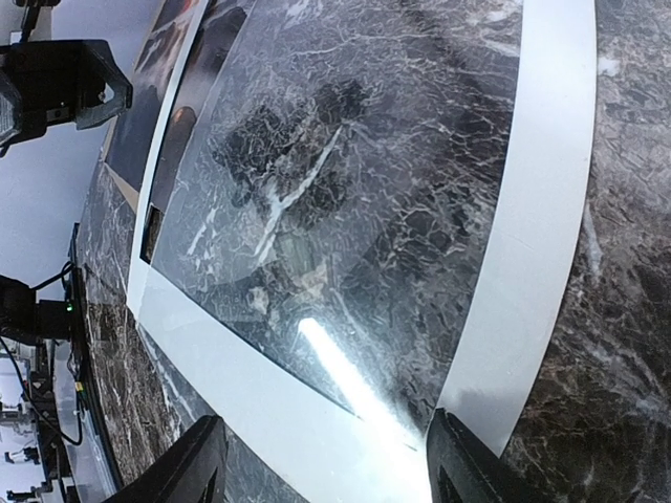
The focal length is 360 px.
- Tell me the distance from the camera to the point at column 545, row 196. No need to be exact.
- 85 mm.
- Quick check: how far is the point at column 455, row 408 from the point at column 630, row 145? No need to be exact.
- 90 mm.
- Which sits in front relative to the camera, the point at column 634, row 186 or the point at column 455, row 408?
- The point at column 634, row 186.
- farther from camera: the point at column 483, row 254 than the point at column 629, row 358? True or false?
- True.
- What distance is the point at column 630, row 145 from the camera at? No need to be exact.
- 68 mm.
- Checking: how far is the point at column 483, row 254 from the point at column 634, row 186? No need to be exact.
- 48 mm.
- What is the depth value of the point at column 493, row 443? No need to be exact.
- 85 mm.
